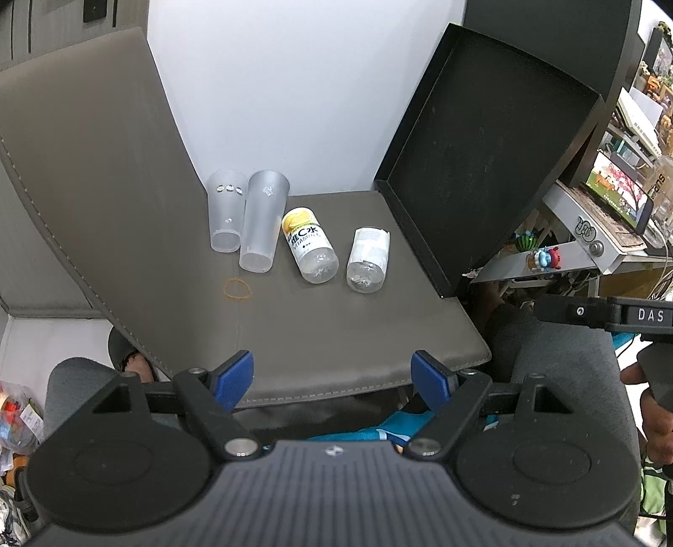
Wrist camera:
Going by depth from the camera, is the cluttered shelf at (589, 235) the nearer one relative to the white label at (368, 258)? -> Yes
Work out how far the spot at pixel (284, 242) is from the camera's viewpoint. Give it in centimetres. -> Around 54.7 cm
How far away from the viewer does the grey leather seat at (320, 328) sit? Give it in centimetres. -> Around 44.7 cm
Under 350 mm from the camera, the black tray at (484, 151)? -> No
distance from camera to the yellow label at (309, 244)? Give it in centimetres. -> Around 48.0 cm
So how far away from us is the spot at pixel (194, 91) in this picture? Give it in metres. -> Around 0.446 m
